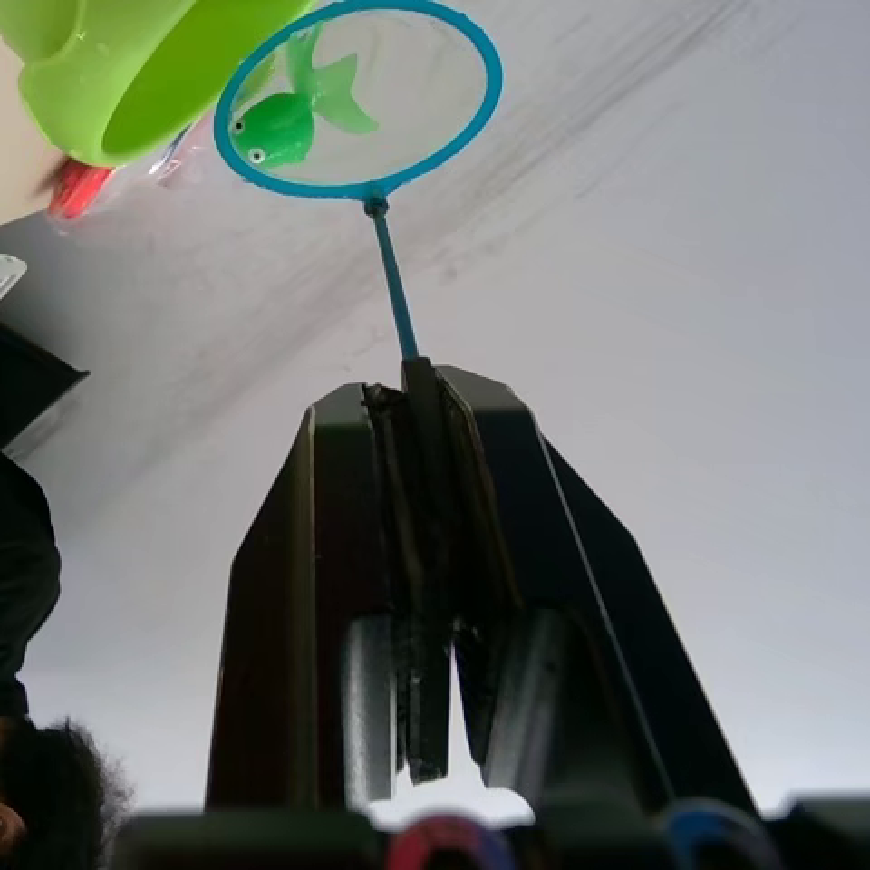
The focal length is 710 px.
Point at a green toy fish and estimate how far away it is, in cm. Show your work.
Position in the image: (274, 135)
Edges: (232, 125), (356, 73)
Apparent size = √((356 - 232)² + (125 - 73)²) = 134 px
True size ≈ 3.2 cm
Distance = focal length × true size / apparent size = 710 × 3.2 / 134 = 17.0 cm
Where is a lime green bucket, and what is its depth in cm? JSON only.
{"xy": [120, 73], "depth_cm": 17.2}
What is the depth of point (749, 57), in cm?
67.9
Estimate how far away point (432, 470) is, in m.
0.074
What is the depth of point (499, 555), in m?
0.062
